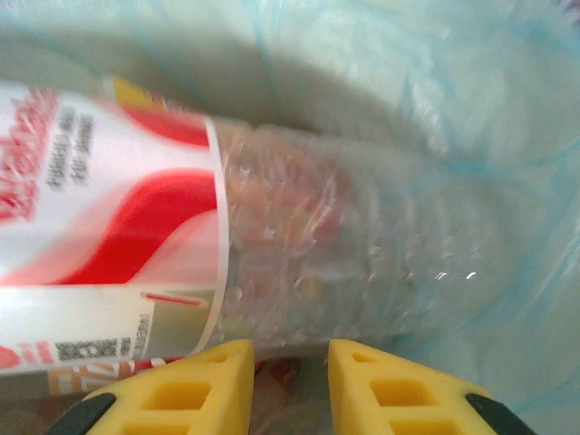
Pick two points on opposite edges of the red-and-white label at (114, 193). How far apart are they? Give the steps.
True span: about 5.4 cm
Opposite edges: (114, 104), (114, 358)
Apparent span = 358 - 104 = 254 px
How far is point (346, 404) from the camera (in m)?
0.07
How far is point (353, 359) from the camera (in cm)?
7.7
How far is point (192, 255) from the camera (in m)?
0.07
